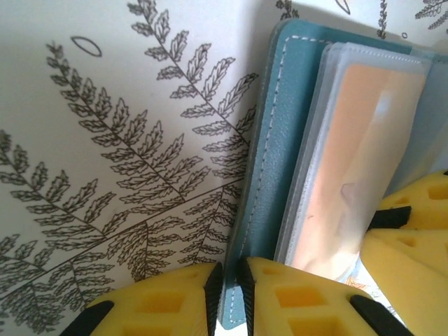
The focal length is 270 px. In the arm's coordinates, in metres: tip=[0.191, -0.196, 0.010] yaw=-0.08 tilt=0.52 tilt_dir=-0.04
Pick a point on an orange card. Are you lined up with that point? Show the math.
Orange card: at (364, 161)
Going straight down, the gripper lands at: (231, 268)
Error right in the picture ≈ 0.043 m
Error up in the picture ≈ 0.035 m
Picture right, in the arm's axes = (cos(yaw), sin(yaw)) = (cos(-0.08), sin(-0.08)) = (0.997, -0.080)
Picture up, in the arm's axes = (-sin(yaw), cos(yaw)) = (0.080, 0.997)
Move = error right × picture right + error up × picture up = 0.043 × (0.997, -0.080) + 0.035 × (0.080, 0.997) = (0.046, 0.031) m
New position = tip + move = (0.191, -0.196) + (0.046, 0.031) = (0.237, -0.165) m
Distance to move = √(0.046² + 0.031²) = 0.055 m
Lined up (within 0.02 m)? 0.055 ≥ 0.02, so no
